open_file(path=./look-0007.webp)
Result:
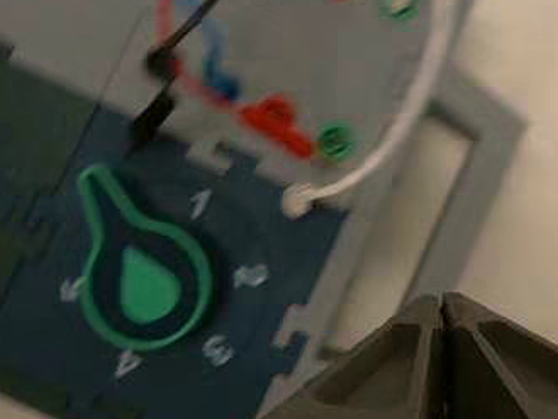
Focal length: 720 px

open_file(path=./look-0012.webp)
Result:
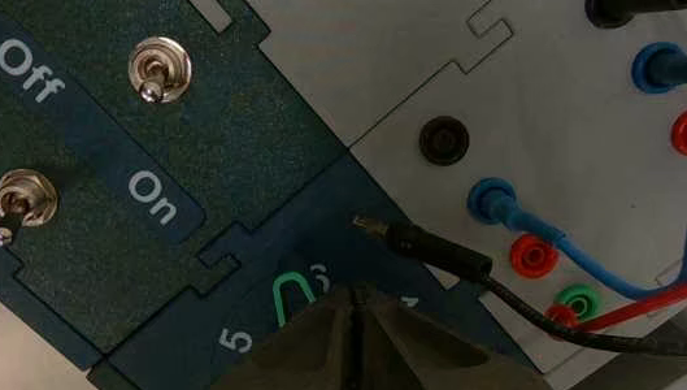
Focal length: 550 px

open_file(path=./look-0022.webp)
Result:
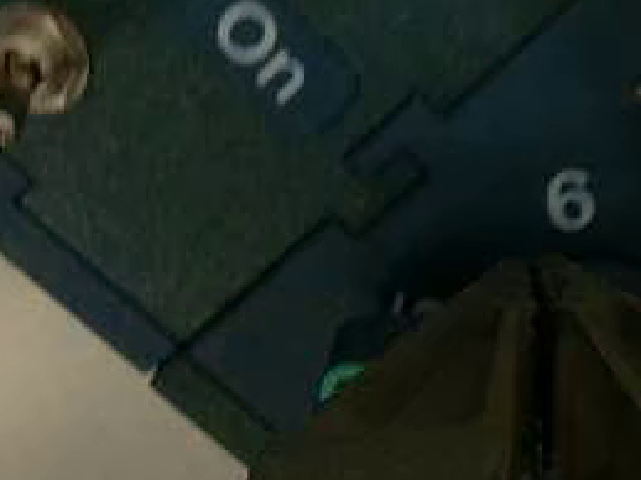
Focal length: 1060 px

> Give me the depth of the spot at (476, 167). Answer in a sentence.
As far as I can tell, the spot at (476, 167) is 6.5 inches from the camera.
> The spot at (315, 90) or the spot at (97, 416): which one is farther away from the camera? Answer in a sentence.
When the spot at (315, 90) and the spot at (97, 416) are compared by camera distance, the farther is the spot at (97, 416).
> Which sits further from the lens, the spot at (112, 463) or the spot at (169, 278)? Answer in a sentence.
From the camera's viewpoint, the farther of the spot at (169, 278) and the spot at (112, 463) is the spot at (112, 463).
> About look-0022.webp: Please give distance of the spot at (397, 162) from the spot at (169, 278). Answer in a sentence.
The spot at (169, 278) lies at a distance from the spot at (397, 162) of about 1.8 inches.
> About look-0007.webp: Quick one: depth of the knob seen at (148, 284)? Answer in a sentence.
The z-distance from the camera to the knob seen at (148, 284) is 9.7 inches.
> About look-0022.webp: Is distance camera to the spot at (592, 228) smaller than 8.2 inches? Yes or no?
Yes.
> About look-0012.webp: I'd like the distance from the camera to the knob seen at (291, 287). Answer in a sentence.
The knob seen at (291, 287) is at a depth of 6.5 inches.
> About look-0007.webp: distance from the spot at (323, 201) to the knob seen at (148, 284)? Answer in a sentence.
The distance of the spot at (323, 201) from the knob seen at (148, 284) is about 2.6 inches.
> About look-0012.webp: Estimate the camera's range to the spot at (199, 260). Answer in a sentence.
Relative to the camera, the spot at (199, 260) sits at a depth of 6.3 inches.
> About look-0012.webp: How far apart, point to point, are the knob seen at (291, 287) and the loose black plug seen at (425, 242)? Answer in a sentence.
The 3D distance between the knob seen at (291, 287) and the loose black plug seen at (425, 242) comes to 1.9 inches.
